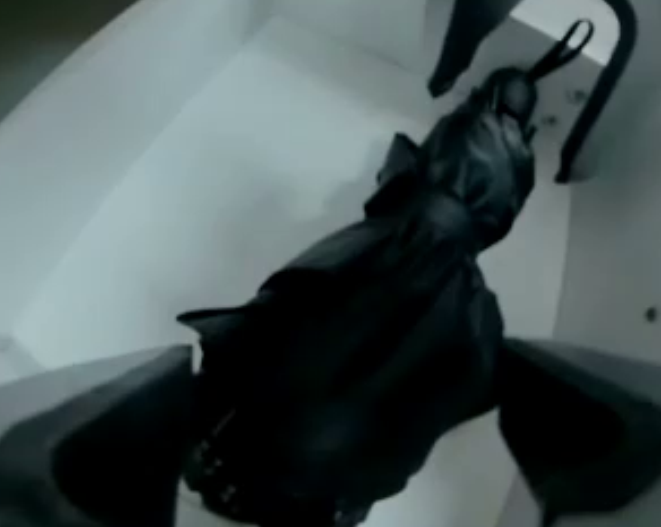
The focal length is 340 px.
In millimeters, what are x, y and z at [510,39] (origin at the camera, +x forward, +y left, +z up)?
(181, -124, 147)

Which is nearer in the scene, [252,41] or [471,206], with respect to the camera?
[471,206]

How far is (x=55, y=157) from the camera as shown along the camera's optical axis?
0.486ft

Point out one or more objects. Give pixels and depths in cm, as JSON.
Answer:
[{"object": "open white drawer", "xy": [125, 173], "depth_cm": 19.4}]

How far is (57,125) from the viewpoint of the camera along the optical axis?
13.9 cm

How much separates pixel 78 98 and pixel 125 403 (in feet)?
0.519

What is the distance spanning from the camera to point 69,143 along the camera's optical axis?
0.151m

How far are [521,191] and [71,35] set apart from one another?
0.393m

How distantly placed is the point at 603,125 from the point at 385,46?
18.2cm

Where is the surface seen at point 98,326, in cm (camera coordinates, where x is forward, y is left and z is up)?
(16.9, 12.4, -3.9)

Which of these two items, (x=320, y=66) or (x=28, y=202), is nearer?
(x=28, y=202)

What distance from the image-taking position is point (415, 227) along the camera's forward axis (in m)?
0.134

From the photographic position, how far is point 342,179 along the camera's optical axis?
208 millimetres

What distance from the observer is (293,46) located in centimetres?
23.3

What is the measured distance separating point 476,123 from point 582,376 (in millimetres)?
122

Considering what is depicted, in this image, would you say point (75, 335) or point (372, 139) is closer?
point (75, 335)

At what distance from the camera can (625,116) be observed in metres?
0.102

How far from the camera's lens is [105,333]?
0.554 ft
